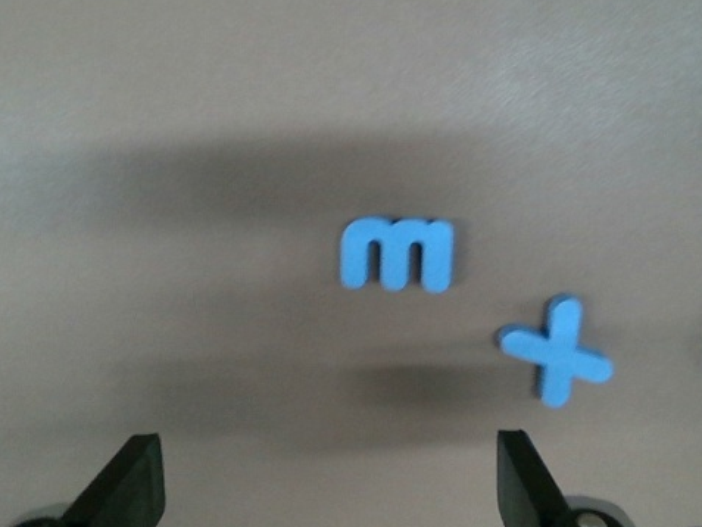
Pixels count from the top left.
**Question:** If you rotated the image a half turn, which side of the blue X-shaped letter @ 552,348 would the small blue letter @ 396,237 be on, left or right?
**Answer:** right

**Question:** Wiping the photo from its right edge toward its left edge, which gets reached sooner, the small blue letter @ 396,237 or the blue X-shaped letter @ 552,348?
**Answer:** the blue X-shaped letter

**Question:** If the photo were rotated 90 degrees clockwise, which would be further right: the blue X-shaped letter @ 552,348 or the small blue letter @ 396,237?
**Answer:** the small blue letter

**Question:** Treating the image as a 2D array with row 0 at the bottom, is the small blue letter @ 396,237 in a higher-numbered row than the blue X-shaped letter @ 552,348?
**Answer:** yes

